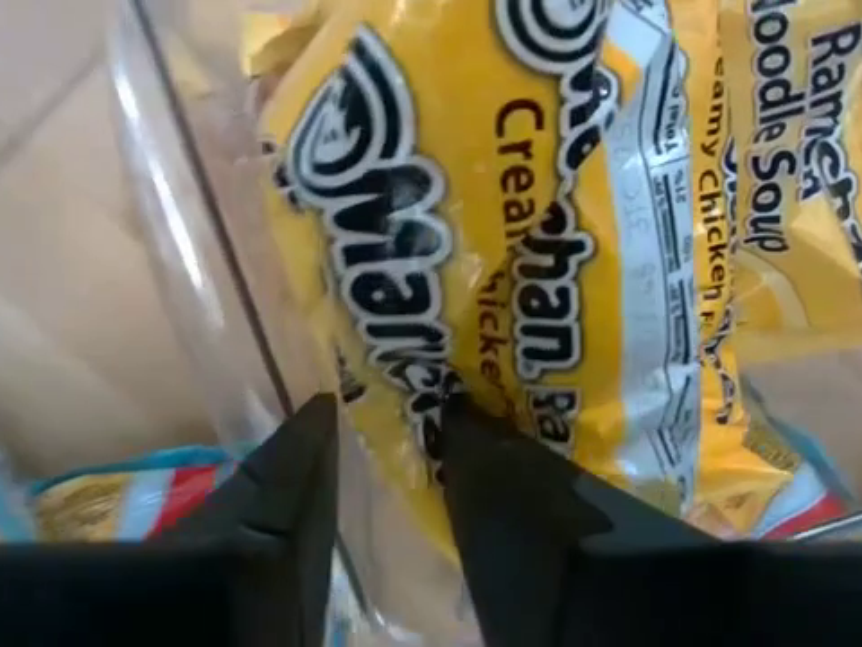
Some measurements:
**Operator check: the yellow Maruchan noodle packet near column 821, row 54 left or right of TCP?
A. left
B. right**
B. right

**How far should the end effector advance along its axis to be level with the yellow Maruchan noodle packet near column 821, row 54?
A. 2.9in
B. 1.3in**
B. 1.3in

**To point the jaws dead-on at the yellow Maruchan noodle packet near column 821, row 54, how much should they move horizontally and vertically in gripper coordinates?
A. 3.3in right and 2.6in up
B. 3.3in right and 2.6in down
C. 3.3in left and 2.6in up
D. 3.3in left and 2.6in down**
A. 3.3in right and 2.6in up

